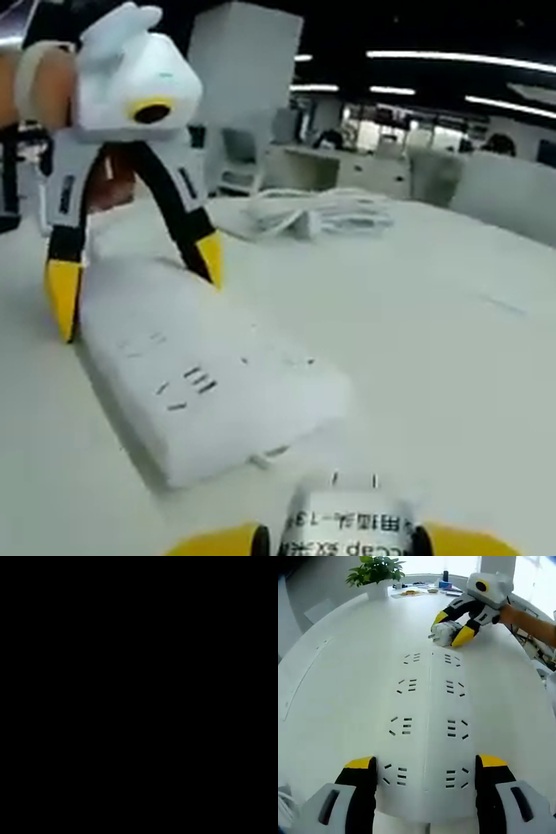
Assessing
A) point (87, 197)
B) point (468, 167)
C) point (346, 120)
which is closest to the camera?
point (87, 197)

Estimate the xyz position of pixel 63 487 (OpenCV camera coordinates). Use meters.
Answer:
(-0.084, 0.073, 0.127)

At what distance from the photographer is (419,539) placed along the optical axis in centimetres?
8.4

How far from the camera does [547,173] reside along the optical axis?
0.958 meters

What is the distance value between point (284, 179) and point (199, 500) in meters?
3.377

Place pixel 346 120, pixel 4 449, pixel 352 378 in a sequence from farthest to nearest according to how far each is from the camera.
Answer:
pixel 346 120 > pixel 352 378 > pixel 4 449

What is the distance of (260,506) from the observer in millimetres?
131

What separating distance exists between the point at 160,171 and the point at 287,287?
0.454 feet

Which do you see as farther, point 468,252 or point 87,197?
point 468,252

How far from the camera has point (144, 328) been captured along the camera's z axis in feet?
0.663

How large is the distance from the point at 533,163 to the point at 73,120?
1.171 meters

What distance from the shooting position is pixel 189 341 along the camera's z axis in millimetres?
191

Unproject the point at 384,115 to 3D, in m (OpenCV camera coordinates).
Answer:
(1.278, -2.158, 4.983)

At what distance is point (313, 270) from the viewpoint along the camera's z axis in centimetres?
39.1

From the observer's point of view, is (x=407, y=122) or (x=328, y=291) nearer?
(x=328, y=291)

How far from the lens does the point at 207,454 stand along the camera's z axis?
0.140 metres

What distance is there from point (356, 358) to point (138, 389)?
0.424 feet

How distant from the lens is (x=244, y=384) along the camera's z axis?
0.161 meters

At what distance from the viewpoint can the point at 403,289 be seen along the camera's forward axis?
36.6cm

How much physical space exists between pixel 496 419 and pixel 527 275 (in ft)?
1.266

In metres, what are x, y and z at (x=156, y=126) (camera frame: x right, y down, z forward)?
(-0.077, -0.095, 0.239)

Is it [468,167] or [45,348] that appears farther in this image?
[468,167]

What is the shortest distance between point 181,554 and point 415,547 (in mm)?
58
